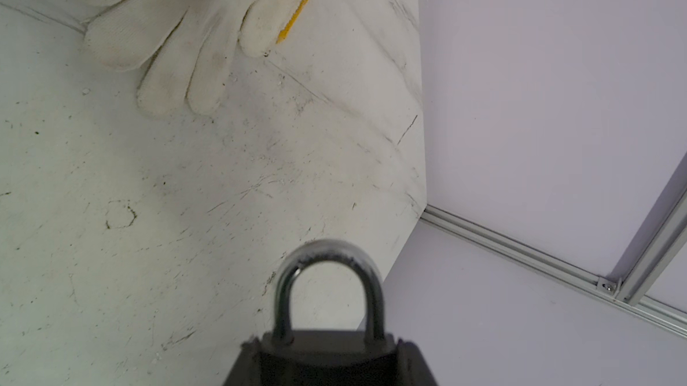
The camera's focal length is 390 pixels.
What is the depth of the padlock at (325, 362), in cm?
8.9
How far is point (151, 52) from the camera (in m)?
0.238
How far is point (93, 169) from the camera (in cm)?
24.1
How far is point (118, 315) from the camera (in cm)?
28.6
